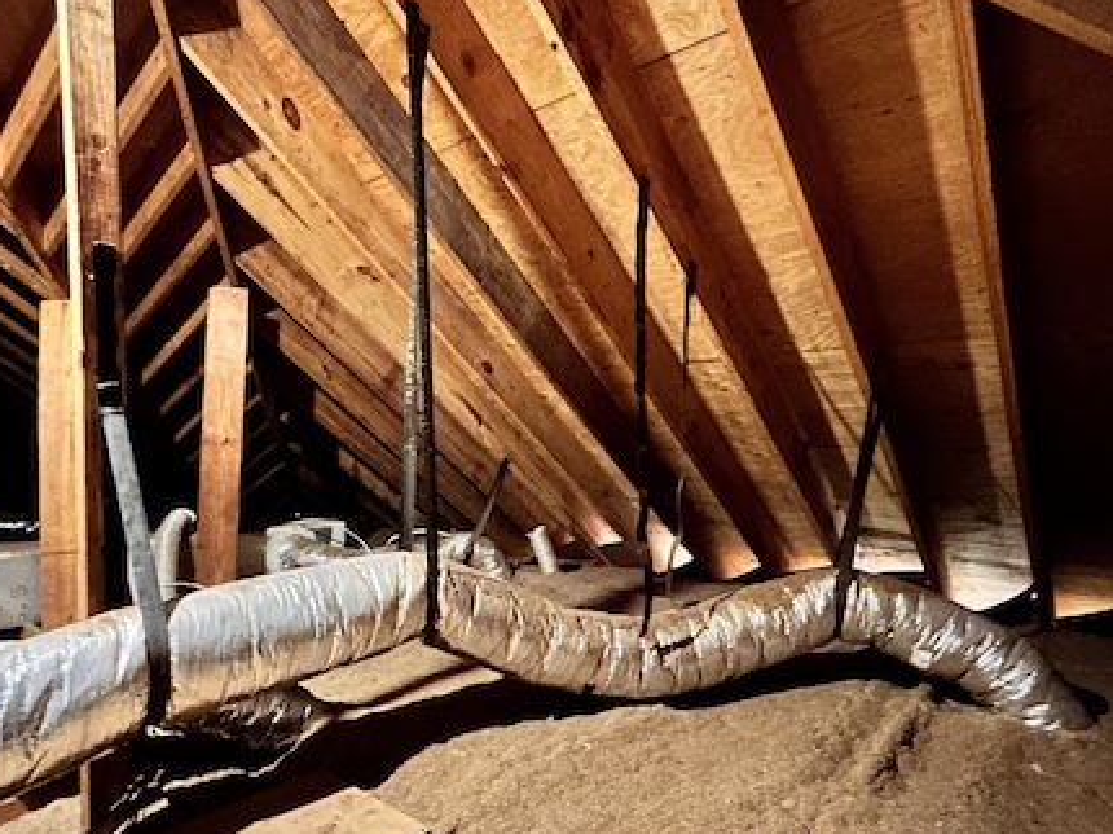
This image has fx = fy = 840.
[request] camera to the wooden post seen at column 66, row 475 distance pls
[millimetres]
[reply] 2537 millimetres
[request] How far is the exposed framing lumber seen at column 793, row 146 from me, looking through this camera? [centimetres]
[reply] 205.2 centimetres
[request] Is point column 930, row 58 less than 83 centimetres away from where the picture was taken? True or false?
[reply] false
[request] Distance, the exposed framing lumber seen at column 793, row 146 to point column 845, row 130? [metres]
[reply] 0.199 metres
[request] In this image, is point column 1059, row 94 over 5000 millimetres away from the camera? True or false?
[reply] false
